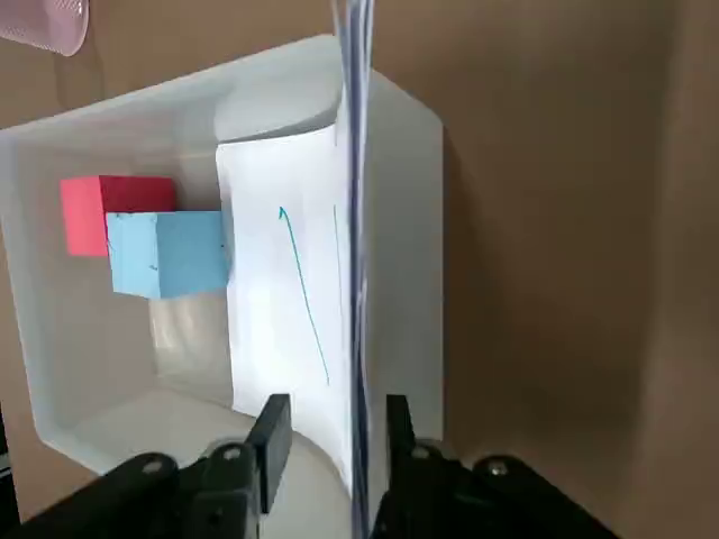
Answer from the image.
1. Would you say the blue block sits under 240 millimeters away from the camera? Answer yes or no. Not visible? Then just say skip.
No.
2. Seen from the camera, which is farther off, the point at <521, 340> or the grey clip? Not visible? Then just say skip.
skip
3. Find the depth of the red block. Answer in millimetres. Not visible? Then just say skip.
Somewhere near 326 millimeters.
